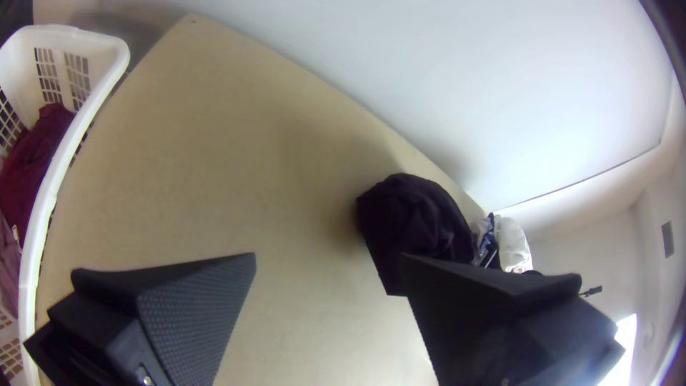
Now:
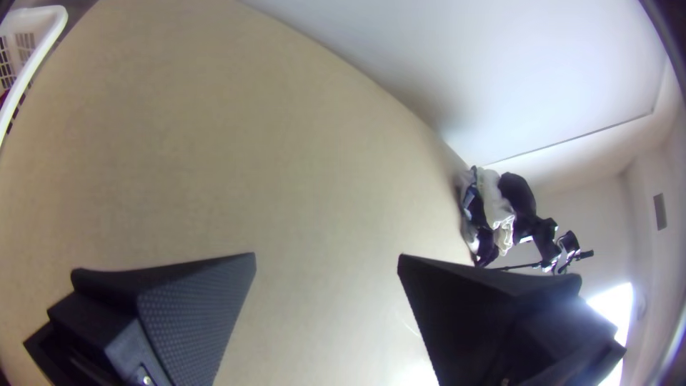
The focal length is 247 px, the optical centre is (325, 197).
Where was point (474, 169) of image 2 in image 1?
[491, 216]
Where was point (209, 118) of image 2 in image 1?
[276, 180]
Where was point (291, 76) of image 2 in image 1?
[340, 140]
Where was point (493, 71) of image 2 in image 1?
[511, 126]
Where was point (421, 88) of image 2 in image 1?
[446, 142]
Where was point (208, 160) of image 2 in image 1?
[276, 218]
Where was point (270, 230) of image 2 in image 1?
[324, 278]
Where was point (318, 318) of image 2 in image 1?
[356, 350]
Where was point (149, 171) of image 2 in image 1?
[227, 225]
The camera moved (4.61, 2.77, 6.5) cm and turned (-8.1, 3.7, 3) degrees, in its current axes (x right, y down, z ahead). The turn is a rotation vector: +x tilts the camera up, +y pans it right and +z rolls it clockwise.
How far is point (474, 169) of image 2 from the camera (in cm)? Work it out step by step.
Match in image 1: (491, 216)
Lens distortion: too large to triangulate
Depth by eye: about 75.1 cm
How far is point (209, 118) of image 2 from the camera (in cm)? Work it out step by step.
Match in image 1: (276, 180)
Lens distortion: too large to triangulate
Depth by eye: about 26.1 cm
